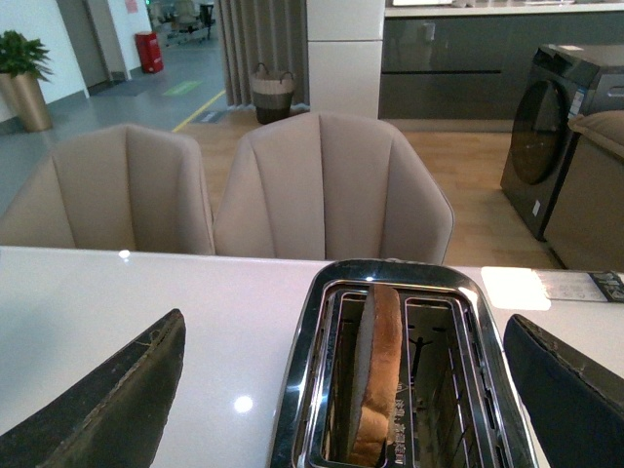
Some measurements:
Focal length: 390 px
Is the camera more than 5 inches away from the bread?
Answer: yes
How far into the scene is the toaster located at (302, 391), counting from the camera?
Answer: 10.0 inches
